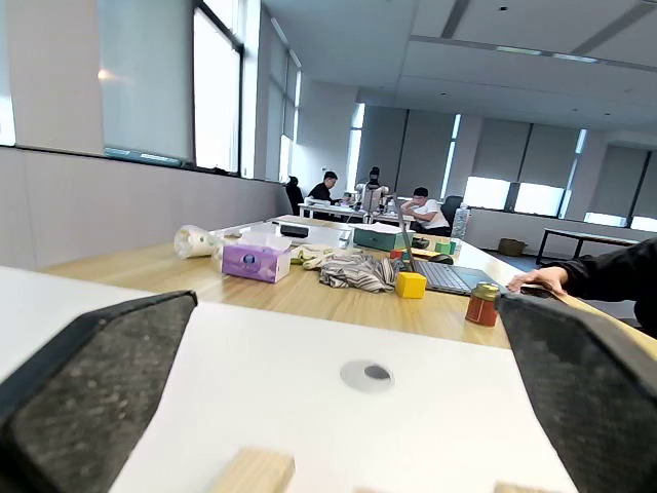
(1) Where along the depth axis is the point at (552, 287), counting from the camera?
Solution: 0.806m
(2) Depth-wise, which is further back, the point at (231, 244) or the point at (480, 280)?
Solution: the point at (480, 280)
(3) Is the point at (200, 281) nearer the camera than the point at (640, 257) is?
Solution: yes
